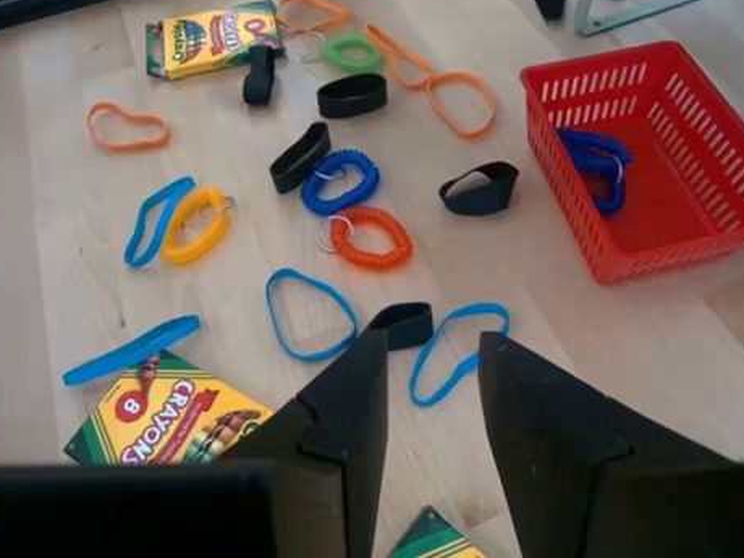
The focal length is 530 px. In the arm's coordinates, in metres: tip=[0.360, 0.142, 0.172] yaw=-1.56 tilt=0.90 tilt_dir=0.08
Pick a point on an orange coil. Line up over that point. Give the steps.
Orange coil: at (363, 215)
Going straight down, the gripper lands at: (439, 487)
Error right in the image ≈ -0.044 m
Error up in the image ≈ 0.169 m
Image right, in the arm's axes = (cos(yaw), sin(yaw)) = (cos(-1.56), sin(-1.56)) = (0.011, -1.000)
Image up, in the arm's axes = (-sin(yaw), cos(yaw)) = (1.000, 0.011)
Move = error right · image right + error up · image up = -0.044 · (0.011, -1.000) + 0.169 · (1.000, 0.011) = (0.169, 0.046) m
Goal = tip + move = (0.360, 0.142) + (0.169, 0.046) = (0.529, 0.188) m
Length of the move = √(0.169² + 0.046²) = 0.175 m
Already lined up (within 0.02 m)? 0.175 ≥ 0.02, so no
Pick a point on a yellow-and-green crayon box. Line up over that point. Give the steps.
Yellow-and-green crayon box: at (196, 42)
Going straight down, the gripper lands at: (439, 487)
Error right in the image ≈ -0.191 m
Error up in the image ≈ 0.349 m
Image right, in the arm's axes = (cos(yaw), sin(yaw)) = (cos(-1.56), sin(-1.56)) = (0.011, -1.000)
Image up, in the arm's axes = (-sin(yaw), cos(yaw)) = (1.000, 0.011)
Move = error right · image right + error up · image up = -0.191 · (0.011, -1.000) + 0.349 · (1.000, 0.011) = (0.347, 0.195) m
Goal = tip + move = (0.360, 0.142) + (0.347, 0.195) = (0.707, 0.337) m
Length of the move = √(0.347² + 0.195²) = 0.398 m
Already lined up (within 0.02 m)? 0.398 ≥ 0.02, so no
